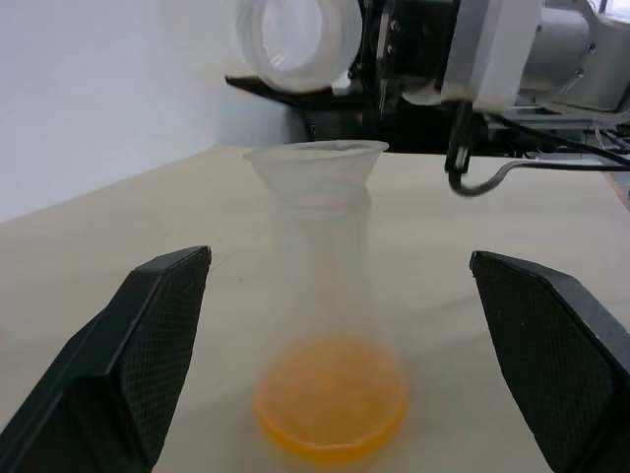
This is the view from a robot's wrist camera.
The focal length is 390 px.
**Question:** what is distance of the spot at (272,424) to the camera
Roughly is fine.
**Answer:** 8 in

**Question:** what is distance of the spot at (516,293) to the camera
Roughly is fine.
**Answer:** 3 in

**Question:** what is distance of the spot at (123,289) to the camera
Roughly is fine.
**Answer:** 3 in

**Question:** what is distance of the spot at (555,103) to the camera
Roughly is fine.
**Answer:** 8 in

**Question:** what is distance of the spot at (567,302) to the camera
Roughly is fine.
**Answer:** 3 in

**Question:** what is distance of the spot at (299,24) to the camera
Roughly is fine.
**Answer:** 6 in

